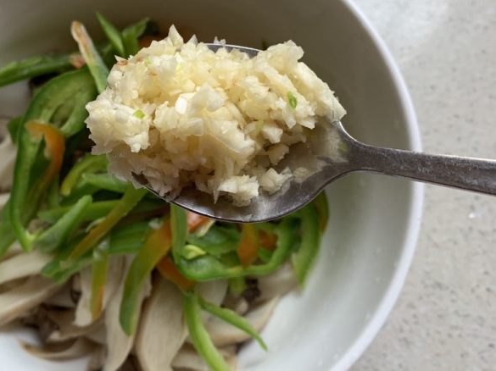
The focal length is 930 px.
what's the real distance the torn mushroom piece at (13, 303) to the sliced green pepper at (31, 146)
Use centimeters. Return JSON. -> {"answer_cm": 5.1}
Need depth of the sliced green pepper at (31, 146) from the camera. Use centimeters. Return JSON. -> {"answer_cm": 30.4}
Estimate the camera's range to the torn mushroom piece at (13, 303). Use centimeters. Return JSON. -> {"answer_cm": 30.2}
